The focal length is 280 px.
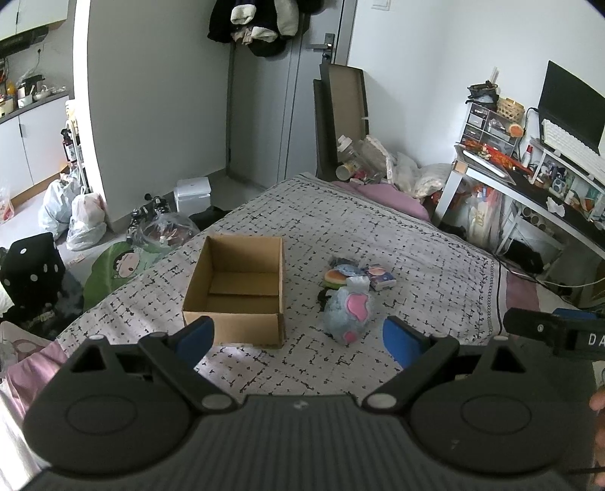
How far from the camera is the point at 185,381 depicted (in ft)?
0.214

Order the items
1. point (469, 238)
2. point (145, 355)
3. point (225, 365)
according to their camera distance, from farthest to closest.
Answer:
1. point (469, 238)
2. point (225, 365)
3. point (145, 355)

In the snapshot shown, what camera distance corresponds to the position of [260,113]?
1.490 metres

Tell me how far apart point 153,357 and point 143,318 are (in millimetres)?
451

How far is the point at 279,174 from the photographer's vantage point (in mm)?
1641

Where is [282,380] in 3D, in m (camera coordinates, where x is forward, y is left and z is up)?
(0.396, 0.026, -0.194)

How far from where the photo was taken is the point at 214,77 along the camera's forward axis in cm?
136.3

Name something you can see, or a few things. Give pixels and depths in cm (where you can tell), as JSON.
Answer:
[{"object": "bed", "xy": [416, 257], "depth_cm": 66.3}, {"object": "small tissue pack", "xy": [382, 277], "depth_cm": 55.9}, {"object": "open cardboard box", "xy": [236, 287], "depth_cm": 54.0}, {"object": "crumpled white plastic wrap", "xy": [357, 282]}, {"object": "grey plush toy", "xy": [350, 309], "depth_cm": 43.5}]

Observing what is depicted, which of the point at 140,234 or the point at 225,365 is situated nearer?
the point at 225,365

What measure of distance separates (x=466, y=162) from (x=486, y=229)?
1.341 ft

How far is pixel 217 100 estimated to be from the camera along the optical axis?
4.852 ft

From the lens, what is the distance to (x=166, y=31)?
3.059ft

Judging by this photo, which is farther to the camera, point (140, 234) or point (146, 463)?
point (140, 234)

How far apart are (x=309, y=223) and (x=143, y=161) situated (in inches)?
42.41

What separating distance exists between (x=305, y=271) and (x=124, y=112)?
3.855 ft

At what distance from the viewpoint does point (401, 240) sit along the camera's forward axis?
0.710m

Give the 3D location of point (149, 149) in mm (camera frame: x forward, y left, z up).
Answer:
(1264, 787, 537)

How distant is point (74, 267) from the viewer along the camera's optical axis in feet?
3.455
